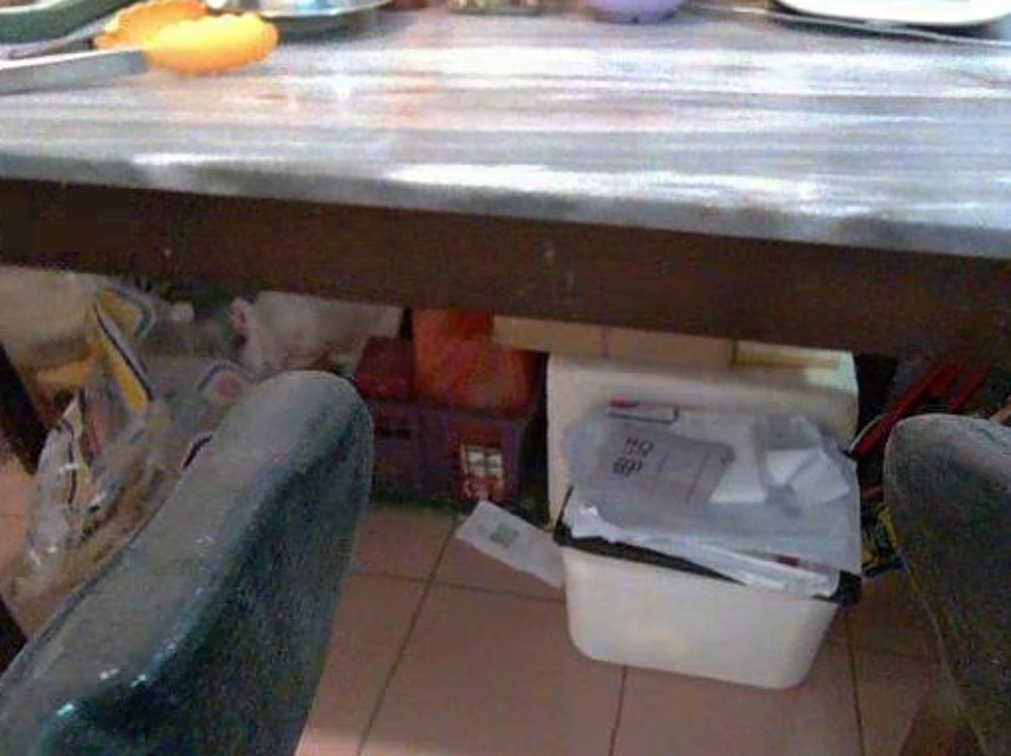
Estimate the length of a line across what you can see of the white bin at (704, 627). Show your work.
True size ≈ 28.3 cm
Endpoints: (566, 599), (815, 651)
Size in pixels = √((815 − 566)² + (651 − 599)²) = 254 px
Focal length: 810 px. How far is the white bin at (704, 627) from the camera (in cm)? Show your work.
Distance = focal length × true size ÷ size in pixels = 810 × 28.3 ÷ 254 = 90.2 cm
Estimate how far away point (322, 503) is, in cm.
8.2
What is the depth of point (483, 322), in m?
1.053
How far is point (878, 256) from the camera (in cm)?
40.4
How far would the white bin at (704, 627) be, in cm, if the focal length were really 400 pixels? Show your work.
Distance = focal length × true size ÷ size in pixels = 400 × 28.3 ÷ 254 = 44.6 cm
